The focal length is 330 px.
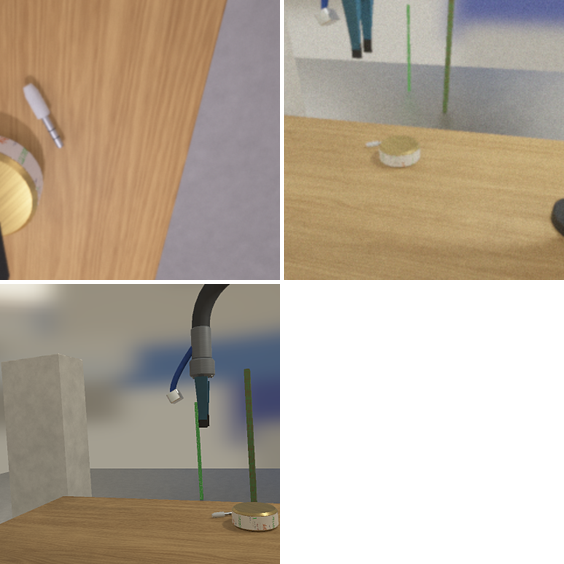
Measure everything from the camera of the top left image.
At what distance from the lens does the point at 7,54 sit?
0.784 ft

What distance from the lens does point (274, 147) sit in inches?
42.59

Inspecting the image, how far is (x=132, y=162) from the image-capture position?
0.29 m

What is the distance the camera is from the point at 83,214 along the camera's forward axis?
305 millimetres

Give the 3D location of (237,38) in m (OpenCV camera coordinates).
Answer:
(0.251, -0.267, 0.933)

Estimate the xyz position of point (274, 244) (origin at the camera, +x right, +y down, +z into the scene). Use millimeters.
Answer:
(478, 378, 1249)

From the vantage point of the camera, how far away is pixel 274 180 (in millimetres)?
1132

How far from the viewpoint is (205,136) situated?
1042 millimetres

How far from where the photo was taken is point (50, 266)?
327 mm

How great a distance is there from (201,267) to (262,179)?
411 mm

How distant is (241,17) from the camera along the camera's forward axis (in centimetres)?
91.2

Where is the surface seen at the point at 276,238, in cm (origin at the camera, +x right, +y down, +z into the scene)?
(48.0, 35.3, 123.8)

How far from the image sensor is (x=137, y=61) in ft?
0.83
